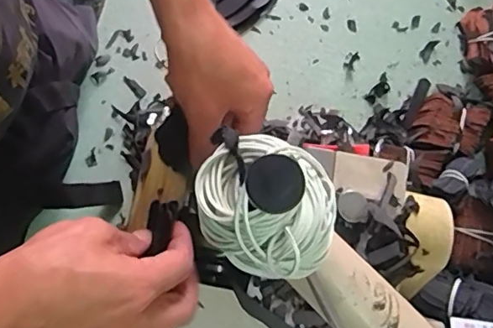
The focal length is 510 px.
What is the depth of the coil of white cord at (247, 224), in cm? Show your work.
Edges: (262, 134), (262, 279)
True size ≈ 6.6 cm
Apparent size = 279 - 134 = 145 px
Depth = focal length * true size / apparent size = 510 * 6.6 / 145 = 23.2 cm
